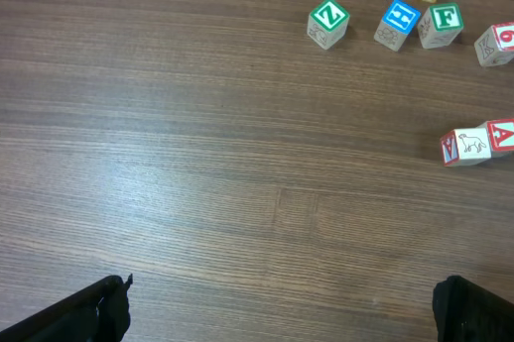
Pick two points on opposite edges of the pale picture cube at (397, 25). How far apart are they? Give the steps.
True size ~ 3.1 cm
Opposite edges: (383, 17), (409, 33)
Size in pixels = sqrt((409 - 383)**2 + (33 - 17)**2) = 31 px
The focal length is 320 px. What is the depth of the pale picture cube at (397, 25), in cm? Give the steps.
Distance from the camera = focal length * true size / size in pixels = 320 * 3.1 / 31 = 32.0 cm
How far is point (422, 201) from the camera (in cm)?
31.3
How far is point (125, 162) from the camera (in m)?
0.32
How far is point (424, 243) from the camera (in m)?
0.30
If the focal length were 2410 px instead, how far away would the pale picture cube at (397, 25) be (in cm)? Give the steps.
Distance from the camera = focal length * true size / size in pixels = 2410 * 3.1 / 31 = 241.0 cm
